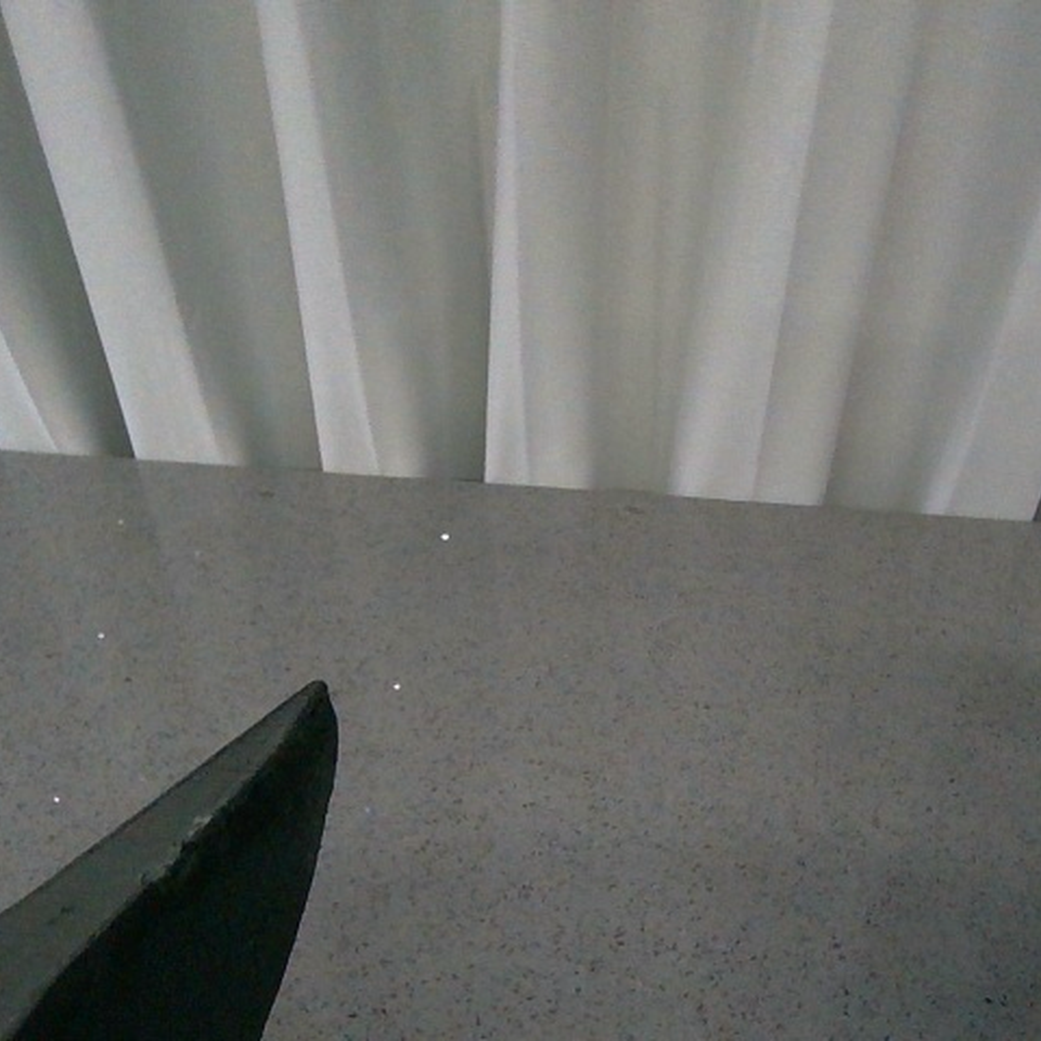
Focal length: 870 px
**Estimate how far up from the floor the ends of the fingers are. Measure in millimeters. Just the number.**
266

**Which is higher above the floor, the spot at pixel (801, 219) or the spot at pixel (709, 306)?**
spot at pixel (801, 219)

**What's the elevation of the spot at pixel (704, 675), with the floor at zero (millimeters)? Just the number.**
0

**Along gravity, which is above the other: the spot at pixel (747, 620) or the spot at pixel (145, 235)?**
spot at pixel (145, 235)

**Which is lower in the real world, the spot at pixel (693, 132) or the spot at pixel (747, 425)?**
spot at pixel (747, 425)

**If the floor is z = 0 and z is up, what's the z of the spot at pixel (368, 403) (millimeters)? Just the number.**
73

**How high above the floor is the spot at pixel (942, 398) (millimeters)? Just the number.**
94

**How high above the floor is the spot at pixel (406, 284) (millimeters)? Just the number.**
159

